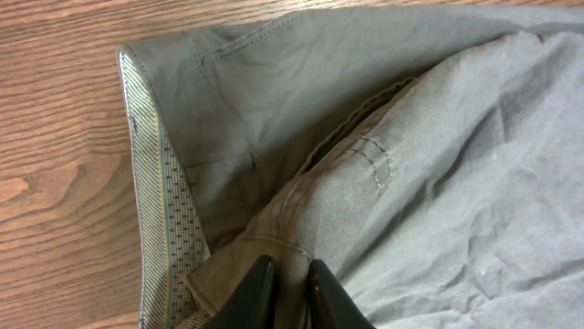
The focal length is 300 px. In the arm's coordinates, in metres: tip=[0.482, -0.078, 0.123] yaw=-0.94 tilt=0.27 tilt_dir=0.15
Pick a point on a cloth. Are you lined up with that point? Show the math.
Cloth: at (411, 184)
Where the gripper would land: (270, 176)
Gap right in the picture ≈ 0.099 m
Gap up in the picture ≈ -0.005 m
Picture right, in the arm's axes = (cos(yaw), sin(yaw)) = (cos(-0.94), sin(-0.94)) = (0.590, -0.808)
Picture up, in the arm's axes = (-sin(yaw), cos(yaw)) = (0.808, 0.590)
Move = gap right * picture right + gap up * picture up = 0.099 * (0.590, -0.808) + (-0.005) * (0.808, 0.590) = (0.054, -0.083) m
Target = tip + move = (0.482, -0.078) + (0.054, -0.083) = (0.536, -0.161) m
Length of the move = sqrt(0.054^2 + (-0.083)^2) = 0.099 m
Lined up (within 0.02 m)? 0.099 >= 0.02, so no
